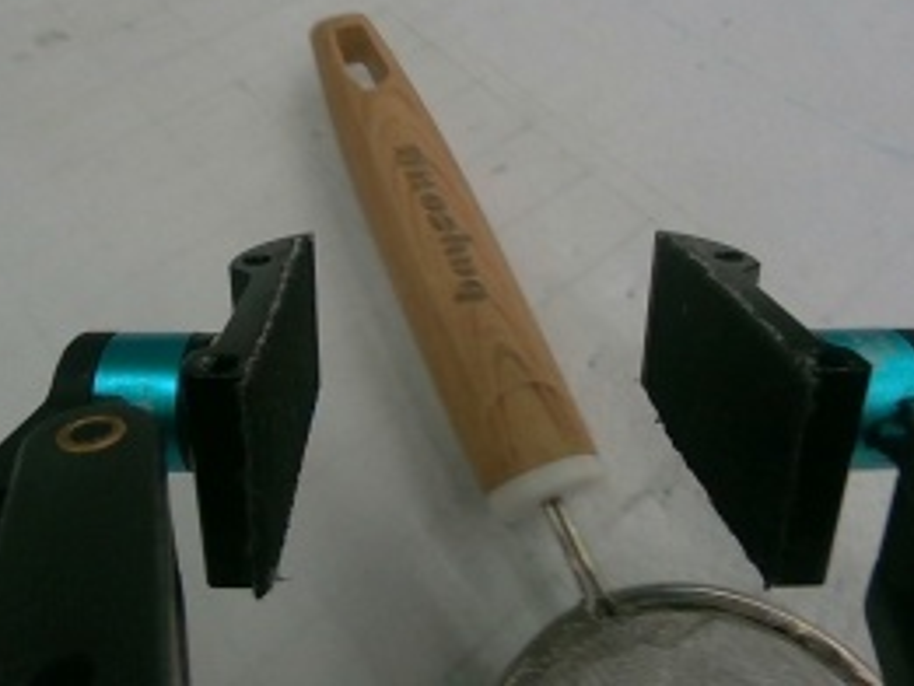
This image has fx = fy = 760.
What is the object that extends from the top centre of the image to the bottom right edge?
A mesh strainer
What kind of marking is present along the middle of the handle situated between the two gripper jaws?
Dark printed lettering
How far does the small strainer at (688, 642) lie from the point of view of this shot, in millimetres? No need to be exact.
About 92 mm
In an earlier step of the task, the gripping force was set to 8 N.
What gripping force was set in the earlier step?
8 N
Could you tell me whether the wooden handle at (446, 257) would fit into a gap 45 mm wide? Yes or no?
Yes
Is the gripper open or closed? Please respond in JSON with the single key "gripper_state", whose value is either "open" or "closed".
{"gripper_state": "open"}
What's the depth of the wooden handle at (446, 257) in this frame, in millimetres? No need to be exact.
About 141 mm
